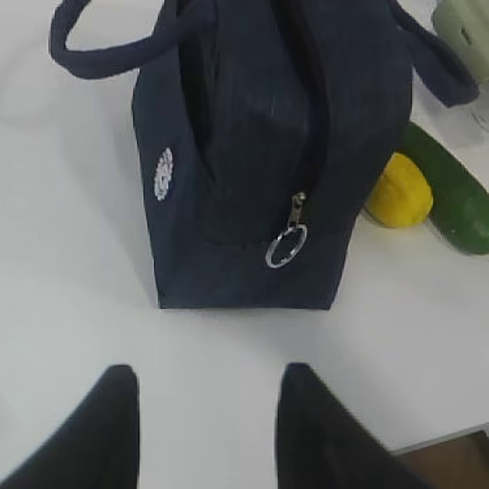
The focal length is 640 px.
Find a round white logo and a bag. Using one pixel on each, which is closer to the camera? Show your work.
Round white logo: pixel (163, 177), depth ≈ 41.1 cm
Bag: pixel (277, 60), depth ≈ 31.4 cm
Depths: 31.4 < 41.1
Answer: bag
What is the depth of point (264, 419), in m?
0.387
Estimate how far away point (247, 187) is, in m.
0.326
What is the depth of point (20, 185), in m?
0.472
